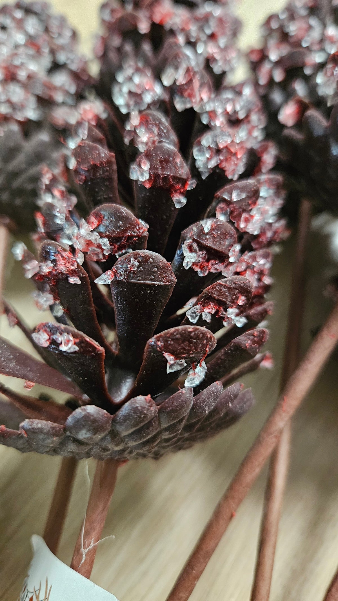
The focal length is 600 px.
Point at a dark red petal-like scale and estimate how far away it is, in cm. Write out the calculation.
Position in the image: (139, 300)
Opposite edges: (128, 366), (148, 250)
Apparent size = √((148 - 128)² + (366 - 250)²) = 118 px
True size ≈ 2.2 cm
Depth = focal length · true size / apparent size = 600 · 2.2 / 118 = 11.2 cm
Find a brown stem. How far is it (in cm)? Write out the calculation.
Position in the image: (94, 517)
Opposite edges: (80, 573), (110, 459)
Apparent size = √((110 - 80)² + (573 - 459)²) = 118 px
True size ≈ 2.4 cm
Depth = focal length · true size / apparent size = 600 · 2.4 / 118 = 12.2 cm
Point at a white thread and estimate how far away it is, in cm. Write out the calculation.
Position in the image: (84, 523)
Opposite edges: (83, 562), (86, 459)
Apparent size = √((86 - 83)² + (562 - 459)²) = 103 px
True size ≈ 2.1 cm
Depth = focal length · true size / apparent size = 600 · 2.1 / 103 = 12.2 cm
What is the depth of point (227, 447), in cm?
16.2
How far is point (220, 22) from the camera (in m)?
0.169
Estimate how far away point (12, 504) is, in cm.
14.3
